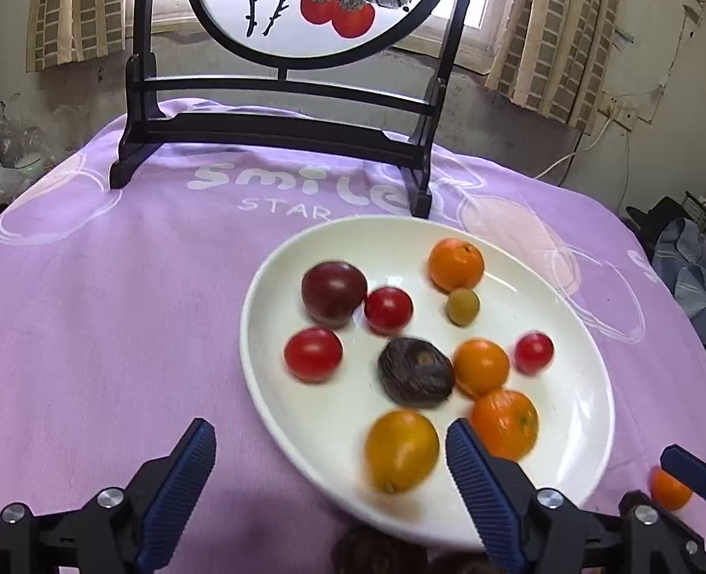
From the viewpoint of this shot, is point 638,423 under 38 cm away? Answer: Yes.
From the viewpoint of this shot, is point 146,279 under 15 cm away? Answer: No.
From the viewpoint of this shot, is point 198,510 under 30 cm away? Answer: Yes.
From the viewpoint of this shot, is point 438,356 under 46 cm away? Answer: Yes.
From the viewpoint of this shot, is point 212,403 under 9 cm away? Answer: No.
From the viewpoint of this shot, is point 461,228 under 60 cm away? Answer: Yes.
